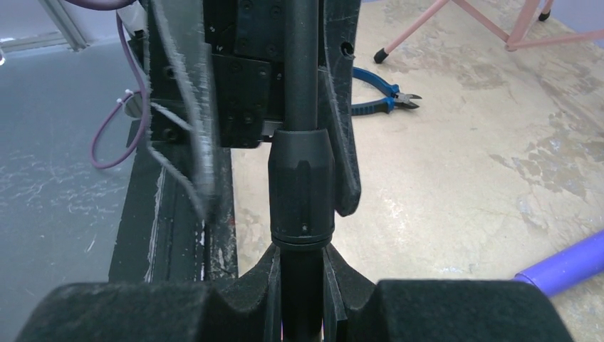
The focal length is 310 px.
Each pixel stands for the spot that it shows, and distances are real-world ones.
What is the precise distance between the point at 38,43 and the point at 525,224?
1029mm

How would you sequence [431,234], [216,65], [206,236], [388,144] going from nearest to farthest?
[216,65], [431,234], [206,236], [388,144]

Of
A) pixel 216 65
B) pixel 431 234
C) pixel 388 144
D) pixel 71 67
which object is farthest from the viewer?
pixel 71 67

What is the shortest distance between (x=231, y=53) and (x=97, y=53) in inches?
29.63

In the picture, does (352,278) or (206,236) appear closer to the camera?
(352,278)

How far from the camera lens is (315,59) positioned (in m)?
0.100

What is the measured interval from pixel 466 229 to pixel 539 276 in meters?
0.084

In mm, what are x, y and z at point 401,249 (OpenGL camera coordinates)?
(109, -86, -358)

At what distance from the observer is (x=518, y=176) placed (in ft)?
1.338

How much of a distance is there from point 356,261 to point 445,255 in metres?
0.101

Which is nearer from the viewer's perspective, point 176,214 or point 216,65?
point 216,65

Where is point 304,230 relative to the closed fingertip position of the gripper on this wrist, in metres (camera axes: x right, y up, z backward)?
(0.001, 0.017, 0.040)

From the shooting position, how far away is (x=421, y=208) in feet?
1.277

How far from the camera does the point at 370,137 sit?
0.473 metres

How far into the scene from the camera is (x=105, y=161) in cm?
47.8

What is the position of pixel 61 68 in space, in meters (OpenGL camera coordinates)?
(-0.529, 0.228, -0.657)

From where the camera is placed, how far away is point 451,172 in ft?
1.381

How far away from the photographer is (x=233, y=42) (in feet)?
0.405

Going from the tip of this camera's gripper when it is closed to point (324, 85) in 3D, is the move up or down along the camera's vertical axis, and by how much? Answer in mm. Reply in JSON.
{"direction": "up", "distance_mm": 71}

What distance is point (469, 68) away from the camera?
56.3 cm

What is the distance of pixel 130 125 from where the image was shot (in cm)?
52.7

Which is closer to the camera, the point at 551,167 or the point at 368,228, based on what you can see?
the point at 368,228

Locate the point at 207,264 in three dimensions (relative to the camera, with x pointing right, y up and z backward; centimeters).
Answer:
(-11.9, -10.7, -36.8)

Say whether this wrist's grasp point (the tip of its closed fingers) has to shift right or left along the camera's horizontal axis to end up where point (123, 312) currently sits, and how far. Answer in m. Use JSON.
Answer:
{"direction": "left", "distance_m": 0.017}

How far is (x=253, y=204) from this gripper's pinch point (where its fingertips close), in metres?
0.278

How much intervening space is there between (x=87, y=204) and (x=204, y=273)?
8.23 inches

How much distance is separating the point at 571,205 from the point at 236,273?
41.5cm
